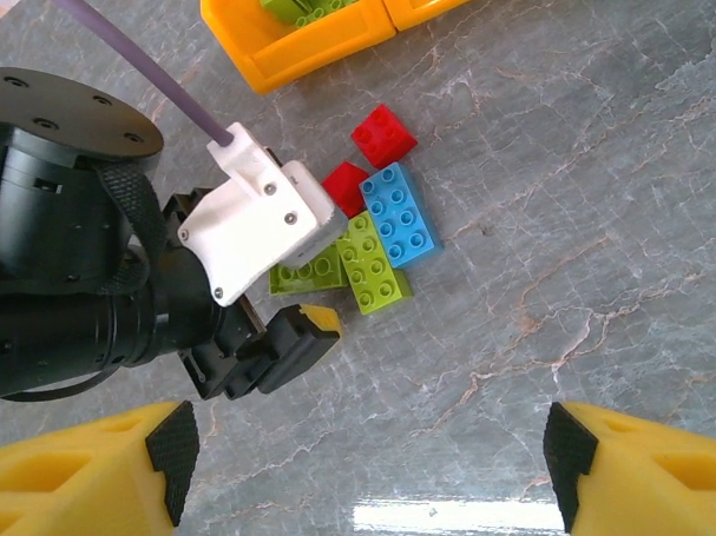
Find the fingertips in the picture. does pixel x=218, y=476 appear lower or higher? Pixel x=218, y=476 is lower in the picture.
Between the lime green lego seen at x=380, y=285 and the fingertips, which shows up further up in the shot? The lime green lego seen at x=380, y=285 is further up in the shot.
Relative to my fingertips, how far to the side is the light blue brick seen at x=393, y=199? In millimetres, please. Should be 16 mm to the right.
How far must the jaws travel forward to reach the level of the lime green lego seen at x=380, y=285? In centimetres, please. Something like 18.8 cm.
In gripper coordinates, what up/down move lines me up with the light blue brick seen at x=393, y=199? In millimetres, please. Move the gripper 30 mm down.
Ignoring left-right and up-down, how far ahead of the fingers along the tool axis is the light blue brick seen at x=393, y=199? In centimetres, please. 21.5 cm ahead.
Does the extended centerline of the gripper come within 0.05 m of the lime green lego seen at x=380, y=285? no
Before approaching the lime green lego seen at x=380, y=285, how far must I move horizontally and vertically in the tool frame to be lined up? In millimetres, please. The gripper should go 7 mm to the right and 78 mm down.
